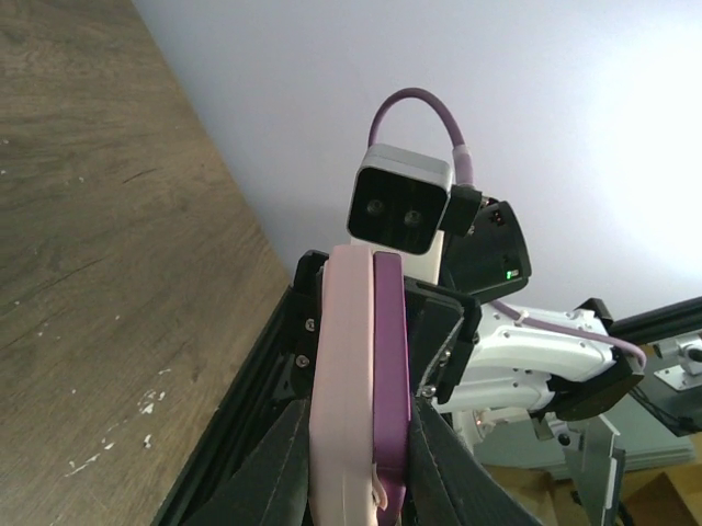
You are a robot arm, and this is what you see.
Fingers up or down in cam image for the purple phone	up
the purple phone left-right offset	right by 0.7 centimetres
